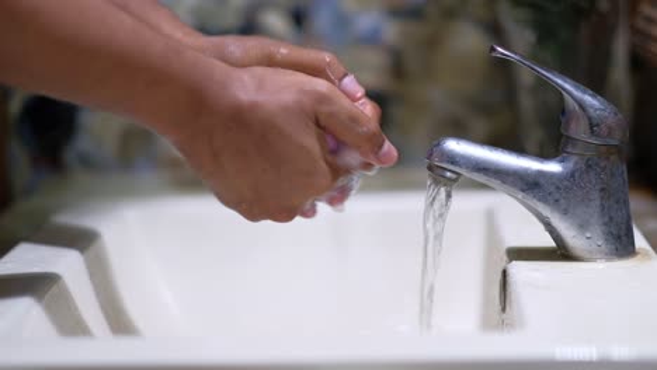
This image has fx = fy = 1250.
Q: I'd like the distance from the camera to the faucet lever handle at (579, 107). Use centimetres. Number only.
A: 82.7
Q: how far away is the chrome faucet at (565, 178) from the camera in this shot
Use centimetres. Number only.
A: 83.4
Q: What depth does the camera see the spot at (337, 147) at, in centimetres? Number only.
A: 82.7
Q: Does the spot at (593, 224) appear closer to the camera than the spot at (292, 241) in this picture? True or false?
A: true
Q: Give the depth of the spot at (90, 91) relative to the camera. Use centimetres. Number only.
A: 75.5
